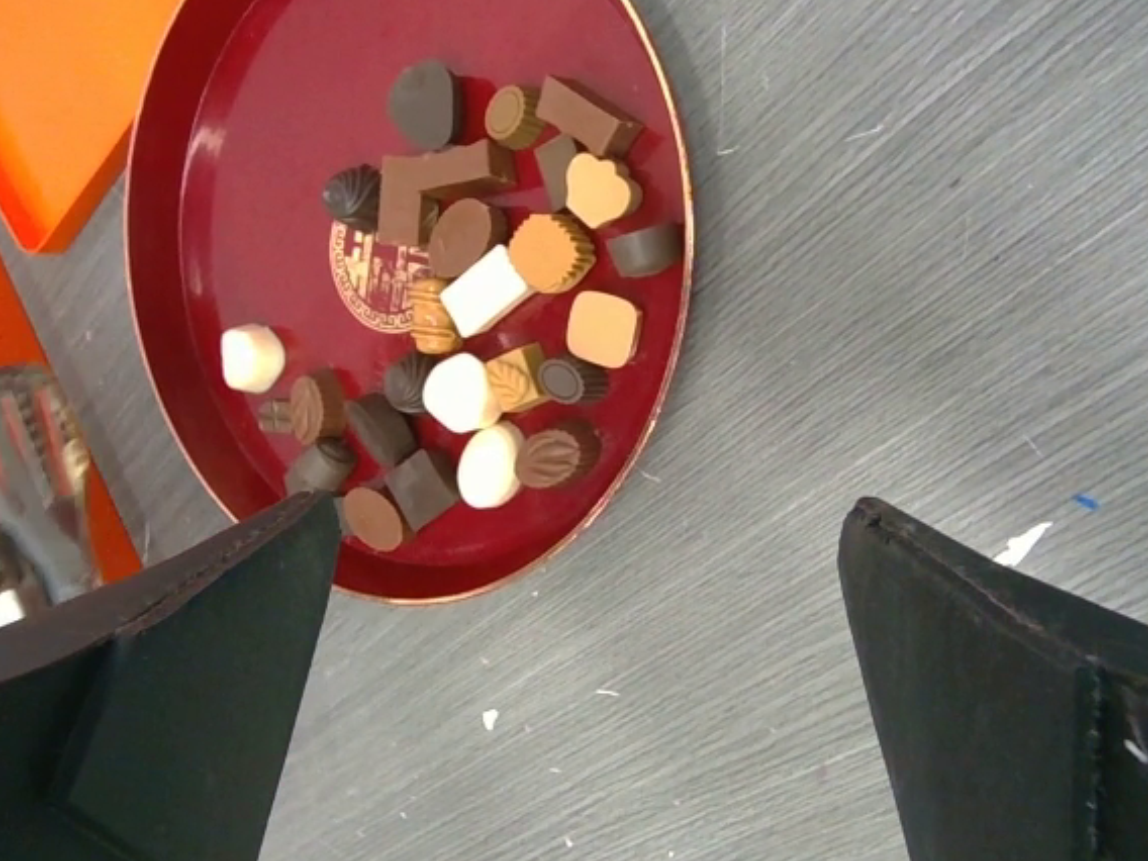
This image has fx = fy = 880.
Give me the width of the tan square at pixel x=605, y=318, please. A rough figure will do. 3cm
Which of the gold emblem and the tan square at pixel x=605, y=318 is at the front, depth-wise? the tan square
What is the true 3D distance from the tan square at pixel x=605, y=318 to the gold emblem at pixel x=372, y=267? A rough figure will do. 12cm
